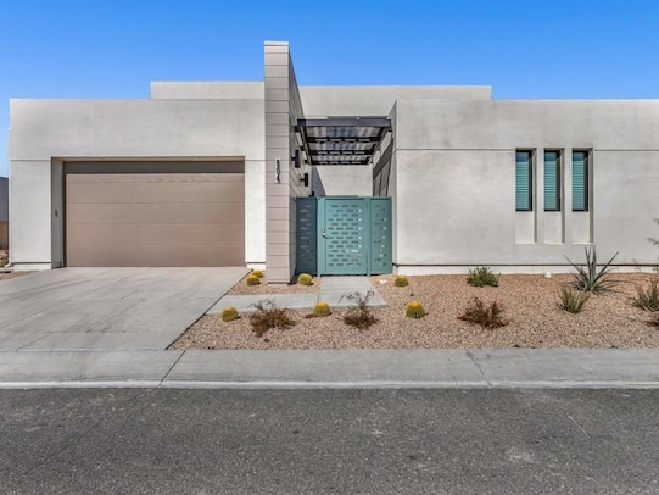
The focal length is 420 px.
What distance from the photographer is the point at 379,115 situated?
18.3 m

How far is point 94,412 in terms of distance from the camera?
3837 millimetres

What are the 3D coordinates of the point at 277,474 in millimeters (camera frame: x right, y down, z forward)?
(-357, 1544, 2835)

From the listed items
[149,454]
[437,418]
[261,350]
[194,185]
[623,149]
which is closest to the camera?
[149,454]

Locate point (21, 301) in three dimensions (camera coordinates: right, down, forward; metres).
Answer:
(-6.45, 1.13, 8.73)

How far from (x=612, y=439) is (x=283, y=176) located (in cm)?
852

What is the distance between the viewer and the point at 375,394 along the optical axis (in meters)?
4.24

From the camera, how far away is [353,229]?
478 inches

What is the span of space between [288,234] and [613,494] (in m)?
8.58

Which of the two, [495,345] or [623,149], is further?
[623,149]

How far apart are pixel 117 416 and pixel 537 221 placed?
11204mm

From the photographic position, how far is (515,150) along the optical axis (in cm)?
1156

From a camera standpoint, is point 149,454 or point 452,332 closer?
point 149,454

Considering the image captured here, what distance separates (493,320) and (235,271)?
8.92 metres

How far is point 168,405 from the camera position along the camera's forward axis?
3987 mm

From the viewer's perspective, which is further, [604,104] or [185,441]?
[604,104]

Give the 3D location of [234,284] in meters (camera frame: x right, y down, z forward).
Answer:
(-2.46, 0.96, 10.78)

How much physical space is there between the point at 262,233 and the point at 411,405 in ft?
35.2

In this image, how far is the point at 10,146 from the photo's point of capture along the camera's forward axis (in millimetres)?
13681

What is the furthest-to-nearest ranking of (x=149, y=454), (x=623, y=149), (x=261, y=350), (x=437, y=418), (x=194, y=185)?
1. (x=194, y=185)
2. (x=623, y=149)
3. (x=261, y=350)
4. (x=437, y=418)
5. (x=149, y=454)

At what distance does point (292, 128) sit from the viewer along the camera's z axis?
1136cm

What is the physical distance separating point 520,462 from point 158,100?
47.3 feet

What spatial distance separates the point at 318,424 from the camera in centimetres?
358
